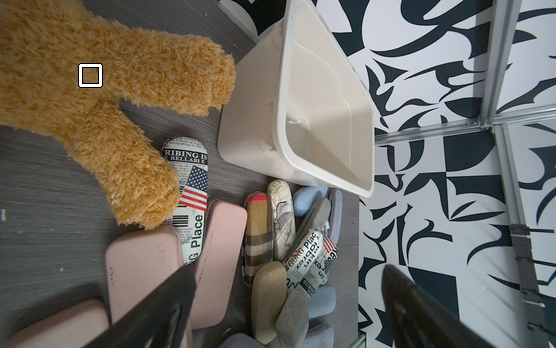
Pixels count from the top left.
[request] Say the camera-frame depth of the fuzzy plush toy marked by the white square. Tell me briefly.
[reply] Somewhere near 16.7 cm.
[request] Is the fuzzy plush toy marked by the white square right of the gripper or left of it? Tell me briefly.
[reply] Looks like left.
